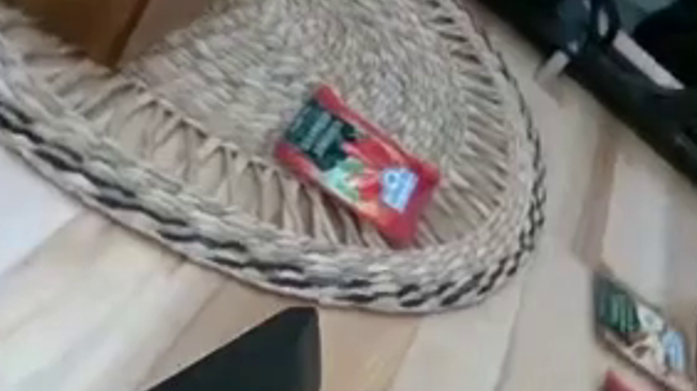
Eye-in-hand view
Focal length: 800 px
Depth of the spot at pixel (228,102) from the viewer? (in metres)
approximately 0.370 metres
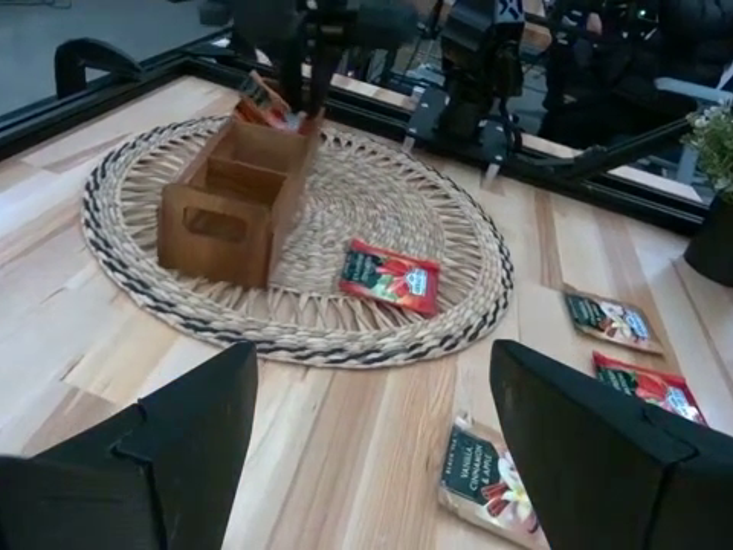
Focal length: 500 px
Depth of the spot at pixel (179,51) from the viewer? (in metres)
approximately 0.647 metres
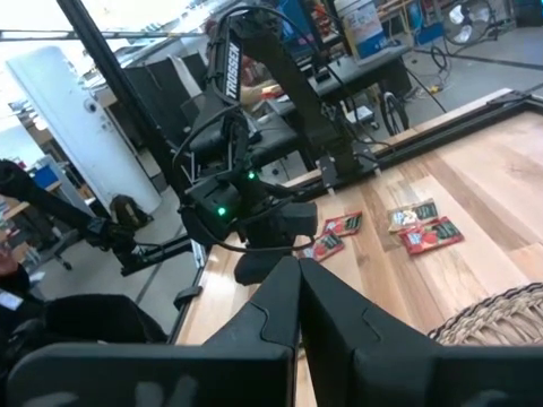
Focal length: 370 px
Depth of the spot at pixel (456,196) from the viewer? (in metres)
approximately 0.596 metres
